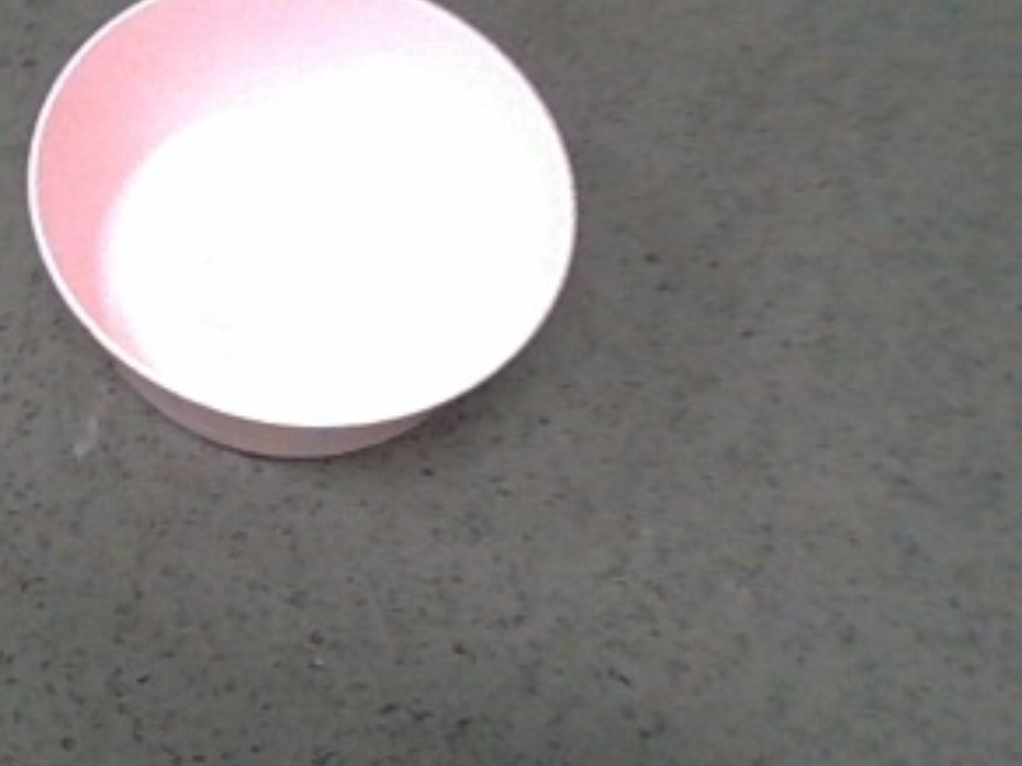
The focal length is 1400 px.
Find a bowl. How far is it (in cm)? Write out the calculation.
Position in the image: (306, 190)
Edge pixels: (117, 354), (487, 38)
Span in the image = √((487 - 117)² + (354 - 38)²) = 487 px
Real span ≈ 11.6 cm
Depth = focal length × real span / span in the image = 1400 × 11.6 / 487 = 33.3 cm
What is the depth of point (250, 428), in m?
0.302
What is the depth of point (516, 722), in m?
0.308
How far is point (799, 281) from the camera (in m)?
0.375
